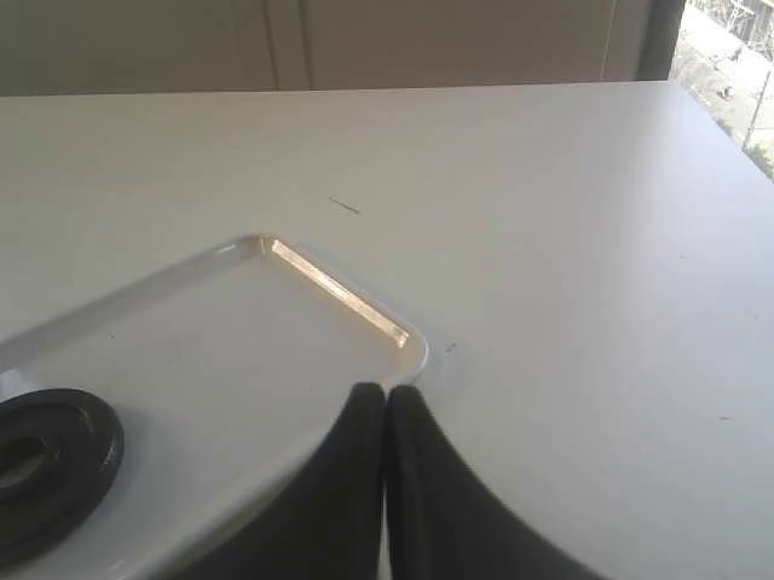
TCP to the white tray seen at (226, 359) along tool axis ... 20.8 cm
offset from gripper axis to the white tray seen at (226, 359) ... Left by 9.0 cm; down by 10.3 cm
